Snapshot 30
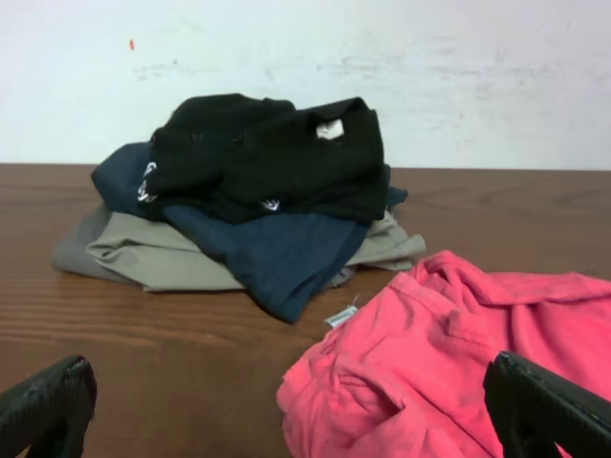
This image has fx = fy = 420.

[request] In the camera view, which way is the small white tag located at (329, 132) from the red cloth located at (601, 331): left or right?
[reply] Left.
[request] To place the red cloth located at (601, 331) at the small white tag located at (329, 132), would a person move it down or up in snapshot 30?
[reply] Up.
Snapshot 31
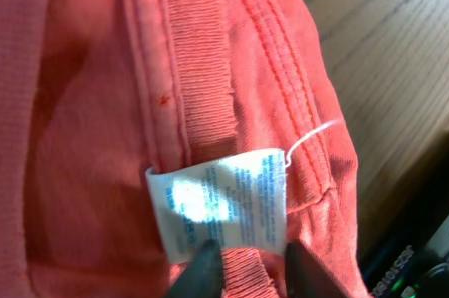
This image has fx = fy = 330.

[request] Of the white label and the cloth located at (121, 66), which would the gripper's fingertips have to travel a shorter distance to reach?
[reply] The white label.
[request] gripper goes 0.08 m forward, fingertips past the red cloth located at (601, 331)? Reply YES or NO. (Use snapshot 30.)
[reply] NO.
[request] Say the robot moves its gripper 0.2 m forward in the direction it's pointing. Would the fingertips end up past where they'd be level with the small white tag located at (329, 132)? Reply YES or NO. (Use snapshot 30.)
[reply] NO.
